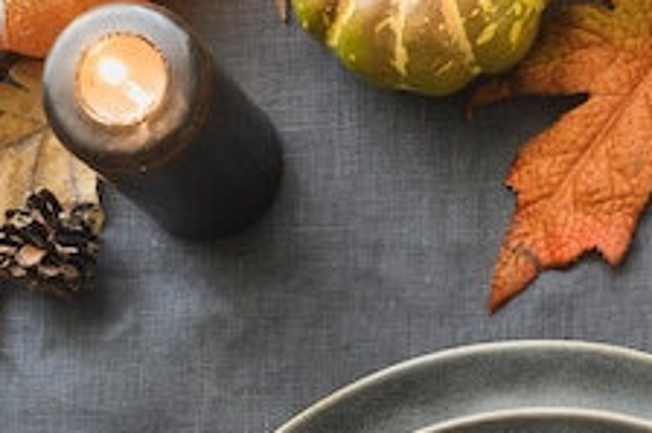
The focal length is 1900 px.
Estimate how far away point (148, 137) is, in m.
0.814
